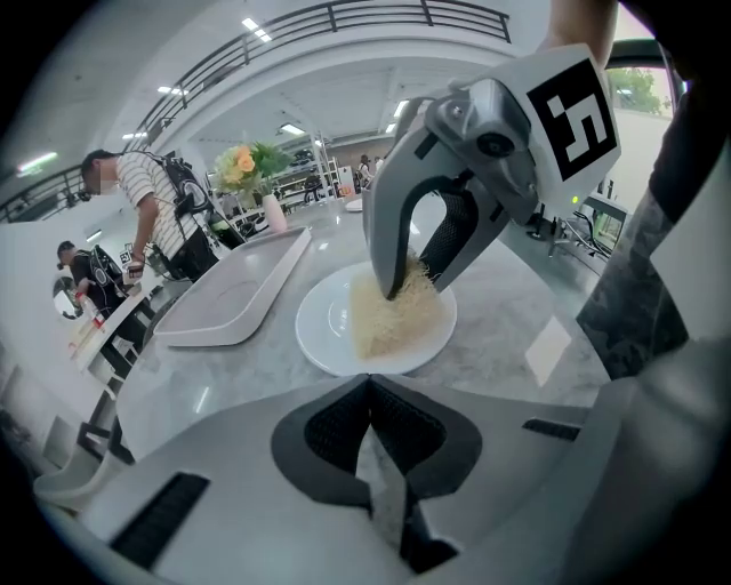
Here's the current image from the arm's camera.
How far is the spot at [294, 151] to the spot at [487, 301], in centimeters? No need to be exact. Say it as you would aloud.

Three hundred five centimetres.

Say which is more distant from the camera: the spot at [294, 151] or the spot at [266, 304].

The spot at [294, 151].

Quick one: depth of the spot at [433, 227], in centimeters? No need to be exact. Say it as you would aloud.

Thirty-three centimetres.

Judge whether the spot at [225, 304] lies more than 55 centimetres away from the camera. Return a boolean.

False

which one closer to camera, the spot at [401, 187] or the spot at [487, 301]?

The spot at [401, 187].

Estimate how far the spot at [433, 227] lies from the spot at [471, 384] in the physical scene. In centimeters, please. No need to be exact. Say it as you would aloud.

Thirty-one centimetres.

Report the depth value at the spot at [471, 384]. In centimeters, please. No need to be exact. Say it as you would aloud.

Ten centimetres.

